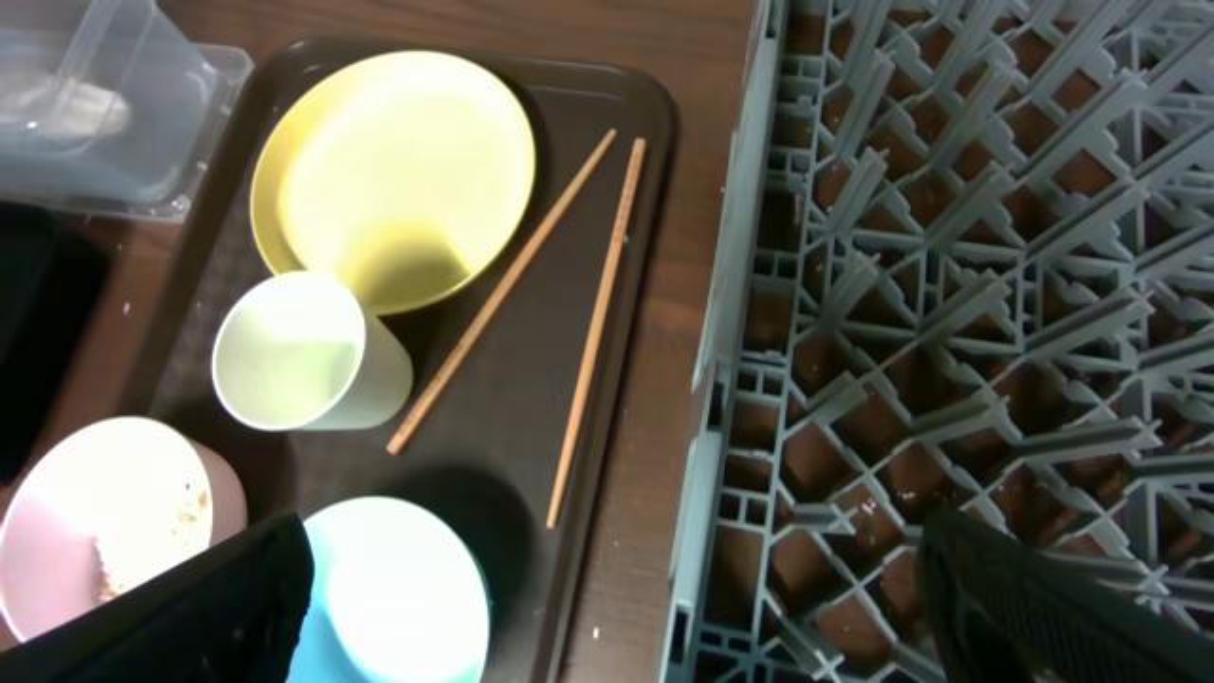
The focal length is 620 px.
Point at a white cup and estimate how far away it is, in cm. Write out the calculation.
Location: (310, 361)
Edges: (312, 274), (312, 429)
Span in the image = 429 - 274 = 155 px
Actual span: about 7.4 cm
Depth = focal length * actual span / span in the image = 620 * 7.4 / 155 = 29.6 cm
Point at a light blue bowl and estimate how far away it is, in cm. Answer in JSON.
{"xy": [399, 609], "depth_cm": 32.0}
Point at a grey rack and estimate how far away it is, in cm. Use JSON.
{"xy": [958, 340], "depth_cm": 32.3}
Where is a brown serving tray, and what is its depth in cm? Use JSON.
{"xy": [475, 467], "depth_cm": 34.4}
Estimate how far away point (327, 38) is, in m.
0.439
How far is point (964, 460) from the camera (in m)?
0.315
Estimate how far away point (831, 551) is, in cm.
30.2
